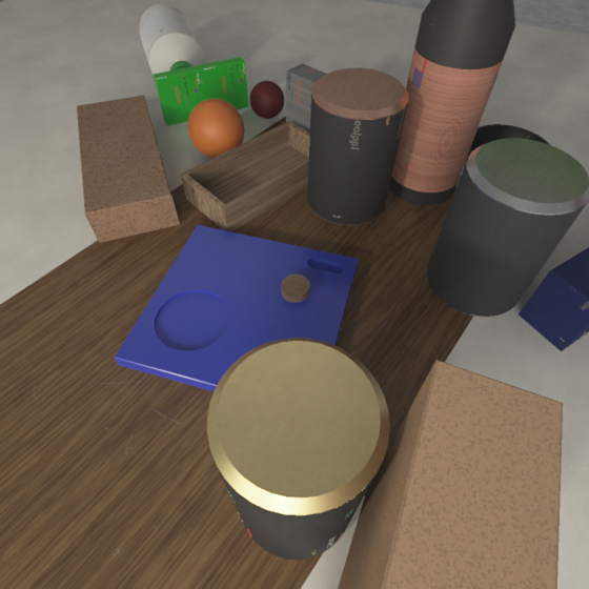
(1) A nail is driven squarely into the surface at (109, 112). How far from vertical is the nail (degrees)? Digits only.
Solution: 0
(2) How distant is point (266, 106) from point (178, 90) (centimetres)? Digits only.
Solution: 9.8
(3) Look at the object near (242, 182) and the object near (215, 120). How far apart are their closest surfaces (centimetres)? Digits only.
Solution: 1.1
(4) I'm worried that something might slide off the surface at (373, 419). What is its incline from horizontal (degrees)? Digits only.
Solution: 0
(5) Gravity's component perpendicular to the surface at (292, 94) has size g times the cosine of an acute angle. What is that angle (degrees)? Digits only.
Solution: 90
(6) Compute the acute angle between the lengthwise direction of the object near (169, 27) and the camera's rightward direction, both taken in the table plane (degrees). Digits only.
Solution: 70
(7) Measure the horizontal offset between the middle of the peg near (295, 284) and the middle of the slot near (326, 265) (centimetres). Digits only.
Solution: 3.7
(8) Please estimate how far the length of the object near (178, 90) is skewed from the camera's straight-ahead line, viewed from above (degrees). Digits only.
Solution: 64
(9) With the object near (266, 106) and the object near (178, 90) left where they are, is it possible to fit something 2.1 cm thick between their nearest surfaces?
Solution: Nope.
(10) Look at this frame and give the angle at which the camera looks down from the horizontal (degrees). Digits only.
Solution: 52
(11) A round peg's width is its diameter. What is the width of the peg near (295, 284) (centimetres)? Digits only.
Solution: 2.2
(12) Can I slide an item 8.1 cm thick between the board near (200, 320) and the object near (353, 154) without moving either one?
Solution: Nope.
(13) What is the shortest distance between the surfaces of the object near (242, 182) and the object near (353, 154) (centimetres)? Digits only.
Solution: 0.5
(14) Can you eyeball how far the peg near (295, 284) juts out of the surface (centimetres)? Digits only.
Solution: 0.8
